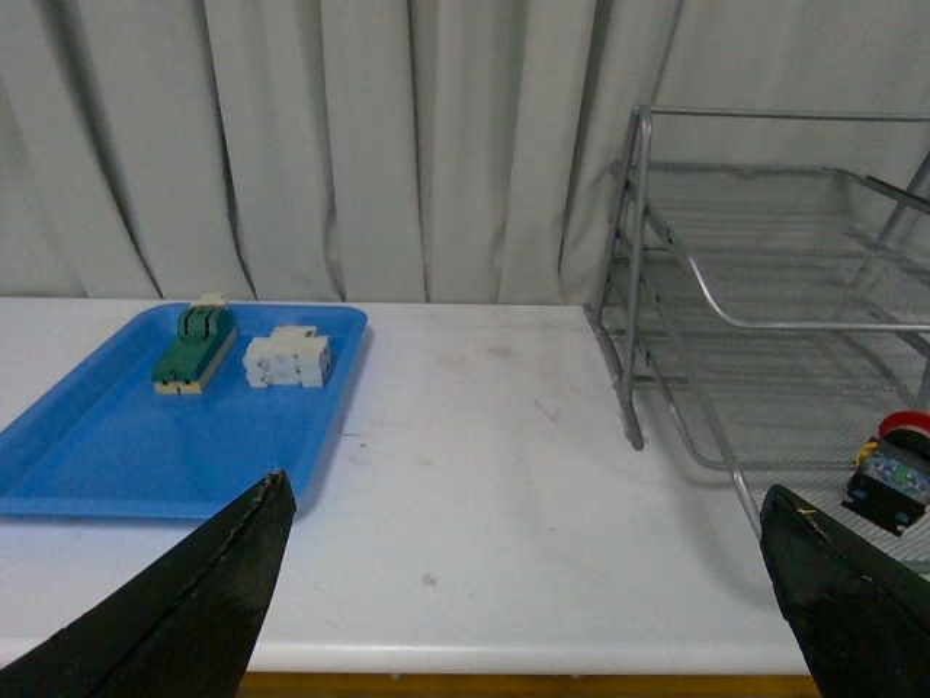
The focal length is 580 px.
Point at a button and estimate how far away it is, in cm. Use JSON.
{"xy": [894, 473], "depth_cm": 33.1}
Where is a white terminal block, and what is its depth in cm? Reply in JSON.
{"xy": [289, 356], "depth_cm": 57.7}
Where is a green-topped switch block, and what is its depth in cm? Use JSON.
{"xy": [193, 345], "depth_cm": 60.1}
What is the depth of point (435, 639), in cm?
35.8
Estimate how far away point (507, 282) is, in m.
0.737
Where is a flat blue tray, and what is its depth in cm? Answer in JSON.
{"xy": [131, 435], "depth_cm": 52.5}
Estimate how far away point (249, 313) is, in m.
0.686
